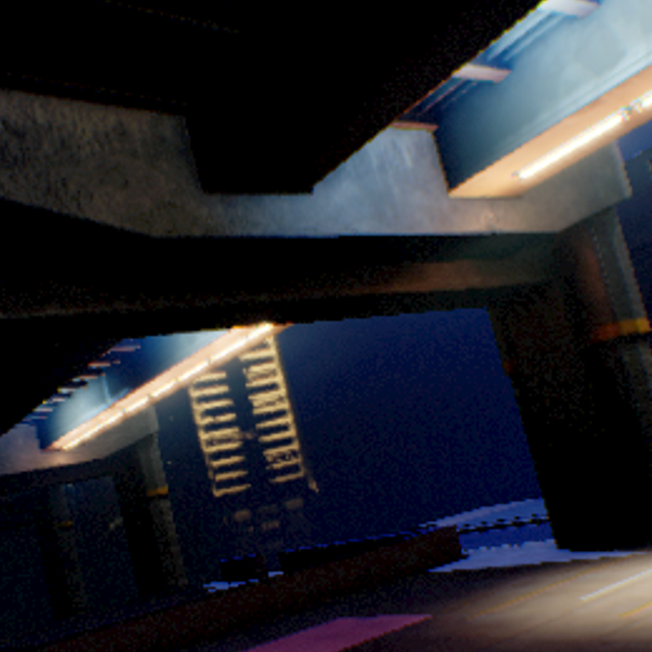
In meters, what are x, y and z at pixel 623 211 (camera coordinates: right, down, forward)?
(10.36, -3.77, 30.69)

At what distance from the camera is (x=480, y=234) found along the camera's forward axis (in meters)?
16.2

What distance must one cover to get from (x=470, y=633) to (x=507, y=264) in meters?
8.93

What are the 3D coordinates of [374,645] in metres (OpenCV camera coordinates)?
(0.80, 5.44, 13.10)

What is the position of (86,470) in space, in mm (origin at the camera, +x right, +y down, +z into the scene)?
(-11835, 7175, 37809)

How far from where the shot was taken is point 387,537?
2531 centimetres

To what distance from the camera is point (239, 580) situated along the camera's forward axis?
32.4 m

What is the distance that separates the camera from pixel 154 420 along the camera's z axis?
39.4 m

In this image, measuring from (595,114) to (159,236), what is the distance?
7.48m

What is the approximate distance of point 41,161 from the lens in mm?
11054

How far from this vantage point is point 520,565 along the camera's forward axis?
1887 cm

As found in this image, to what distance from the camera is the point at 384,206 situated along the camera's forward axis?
585 inches

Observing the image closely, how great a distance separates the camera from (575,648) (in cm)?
1029

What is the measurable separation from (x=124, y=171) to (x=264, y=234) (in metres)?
2.42

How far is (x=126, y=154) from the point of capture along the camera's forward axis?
11927 millimetres
